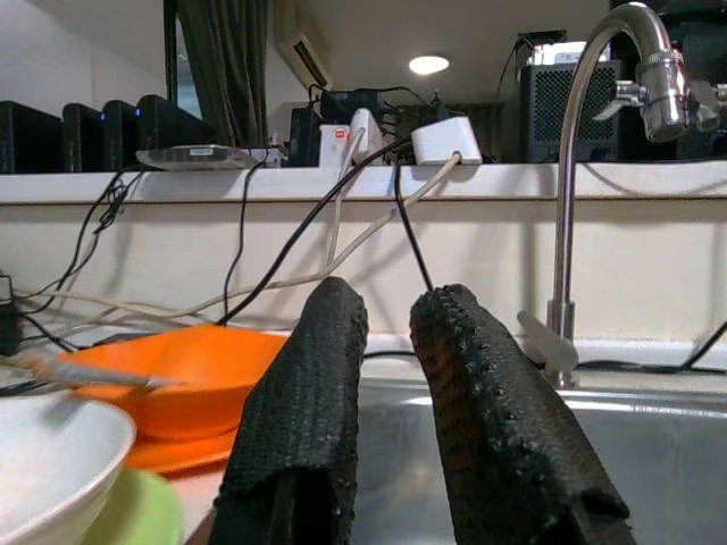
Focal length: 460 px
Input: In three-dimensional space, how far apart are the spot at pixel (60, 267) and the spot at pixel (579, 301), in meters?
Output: Close to 0.677 m.
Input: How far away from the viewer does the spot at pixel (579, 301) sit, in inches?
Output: Looks like 21.1 in.
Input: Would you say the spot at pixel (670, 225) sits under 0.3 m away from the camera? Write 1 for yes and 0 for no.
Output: 0
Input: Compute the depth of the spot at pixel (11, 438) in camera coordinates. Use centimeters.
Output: Close to 23.8 cm.
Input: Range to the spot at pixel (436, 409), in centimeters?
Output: The camera is 8.4 cm from the spot at pixel (436, 409).
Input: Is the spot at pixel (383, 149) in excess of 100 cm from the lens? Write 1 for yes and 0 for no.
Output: 0
